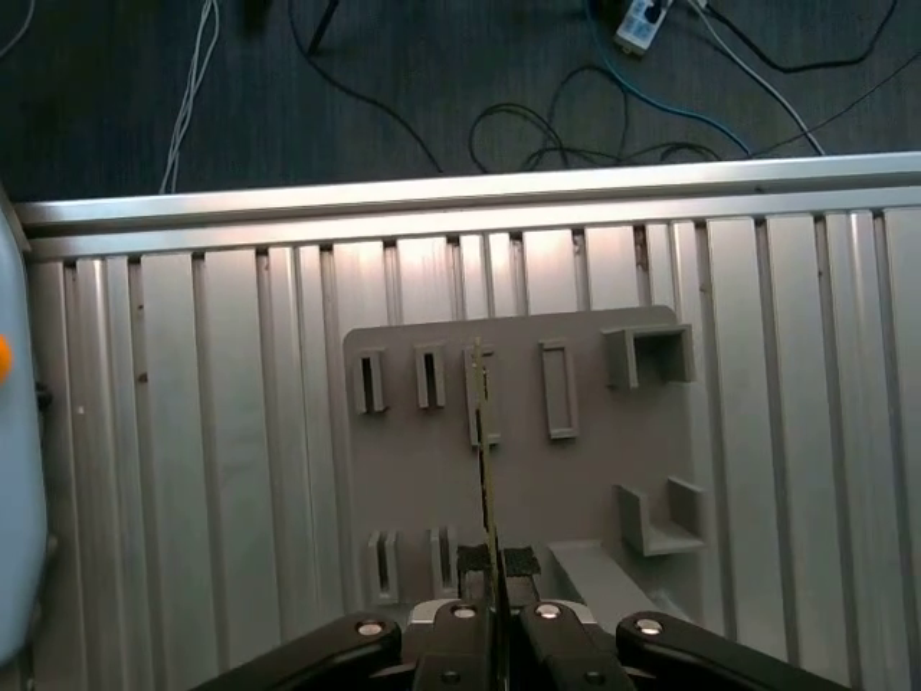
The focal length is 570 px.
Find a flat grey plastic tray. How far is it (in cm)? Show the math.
Position in the image: (576, 491)
Opposite edges: (350, 466), (686, 451)
Span in the image = √((686 − 350)² + (466 − 451)²) = 336 px
Physical span ≈ 20.8 cm
Depth = focal length × physical span / span in the image = 570 × 20.8 / 336 = 35.3 cm
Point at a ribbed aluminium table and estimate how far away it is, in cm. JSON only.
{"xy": [218, 434], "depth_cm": 35.1}
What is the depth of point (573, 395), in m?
0.341
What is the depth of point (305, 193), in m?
0.356
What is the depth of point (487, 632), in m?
0.103
